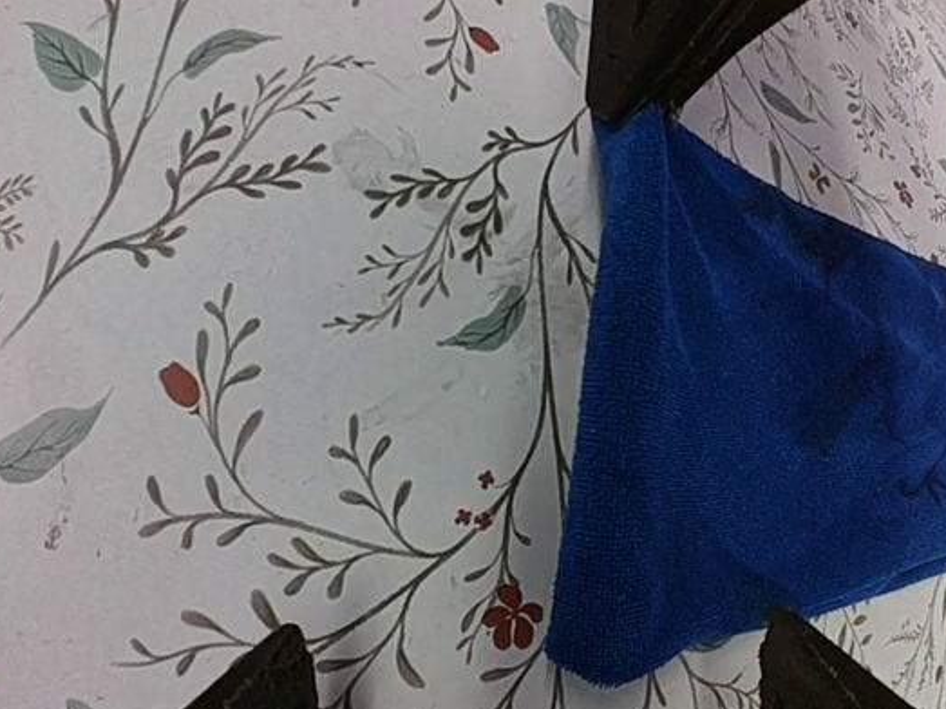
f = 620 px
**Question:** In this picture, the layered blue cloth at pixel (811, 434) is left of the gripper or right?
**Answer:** Right, that's it.

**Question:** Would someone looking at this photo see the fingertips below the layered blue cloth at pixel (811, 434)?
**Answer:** Yes.

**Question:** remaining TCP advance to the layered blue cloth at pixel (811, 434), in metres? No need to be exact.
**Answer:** Still 0.09 m.

